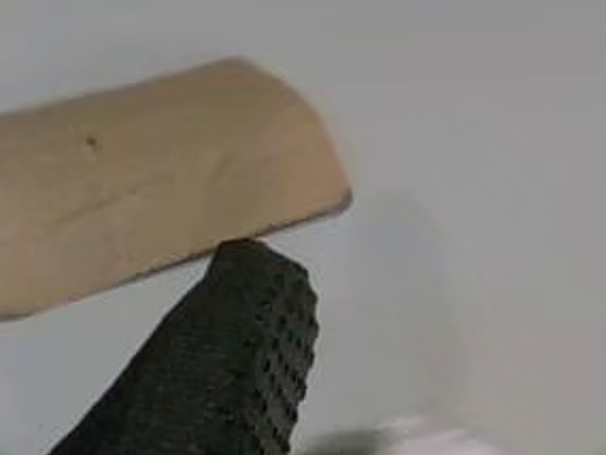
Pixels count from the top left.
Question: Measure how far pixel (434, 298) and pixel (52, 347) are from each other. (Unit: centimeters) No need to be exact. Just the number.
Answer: 7

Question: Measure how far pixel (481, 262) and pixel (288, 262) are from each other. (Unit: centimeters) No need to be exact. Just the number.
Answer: 9

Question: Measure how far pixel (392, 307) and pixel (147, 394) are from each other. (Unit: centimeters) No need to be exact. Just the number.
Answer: 10

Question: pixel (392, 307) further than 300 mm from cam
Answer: No.

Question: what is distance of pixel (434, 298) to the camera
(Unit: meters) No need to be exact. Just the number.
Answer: 0.17

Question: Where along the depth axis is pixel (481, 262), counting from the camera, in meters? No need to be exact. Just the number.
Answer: 0.18

